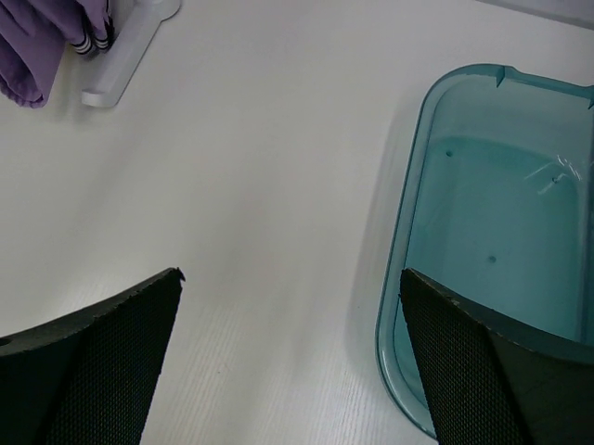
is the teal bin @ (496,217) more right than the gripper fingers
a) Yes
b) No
a
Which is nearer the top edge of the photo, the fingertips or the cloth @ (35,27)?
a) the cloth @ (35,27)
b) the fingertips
a
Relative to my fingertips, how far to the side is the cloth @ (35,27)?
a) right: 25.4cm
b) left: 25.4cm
b
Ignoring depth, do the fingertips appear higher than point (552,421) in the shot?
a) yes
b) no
a
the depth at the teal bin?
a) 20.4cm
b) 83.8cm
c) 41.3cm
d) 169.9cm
c
